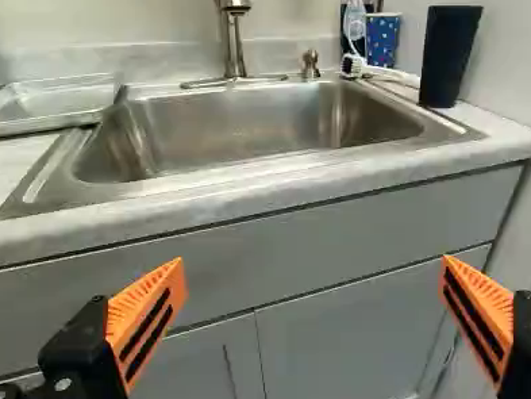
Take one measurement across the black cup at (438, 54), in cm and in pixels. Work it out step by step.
Actual size ~ 7.7 cm
Edge pixels: (423, 53), (467, 58)
Size in the image = sqrt((467 - 423)**2 + (58 - 53)**2) = 44 px
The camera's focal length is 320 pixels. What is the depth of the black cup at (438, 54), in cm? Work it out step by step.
Depth = focal length * actual size / size in the image = 320 * 7.7 / 44 = 56.0 cm
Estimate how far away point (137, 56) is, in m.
0.775
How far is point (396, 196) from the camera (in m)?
0.457
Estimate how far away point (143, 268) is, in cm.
38.0
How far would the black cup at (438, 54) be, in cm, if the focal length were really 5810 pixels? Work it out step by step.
Depth = focal length * actual size / size in the image = 5810 * 7.7 / 44 = 1016.8 cm
